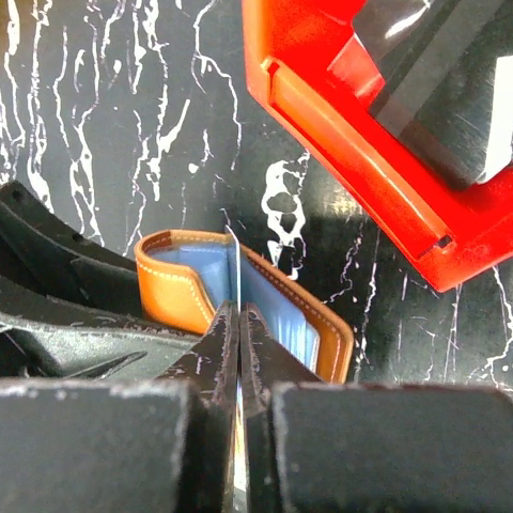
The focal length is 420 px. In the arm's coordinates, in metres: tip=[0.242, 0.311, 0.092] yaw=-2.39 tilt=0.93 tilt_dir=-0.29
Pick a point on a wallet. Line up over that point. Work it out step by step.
Wallet: at (190, 271)
Going straight down, the gripper lands at: (328, 285)
Offset right in the image ≈ -0.017 m
Offset up in the image ≈ 0.015 m
Image right, in the arm's axes = (cos(yaw), sin(yaw)) = (cos(-2.39), sin(-2.39)) = (-0.731, -0.683)
Image up, in the arm's axes = (-sin(yaw), cos(yaw)) = (0.683, -0.731)
Move = offset right × image right + offset up × image up = -0.017 × (-0.731, -0.683) + 0.015 × (0.683, -0.731) = (0.023, 0.001) m
Goal = tip + move = (0.242, 0.311) + (0.023, 0.001) = (0.265, 0.312) m
Distance to move = √(0.023² + 0.001²) = 0.023 m
Lined up already (within 0.02 m)? 0.023 ≥ 0.02, so no
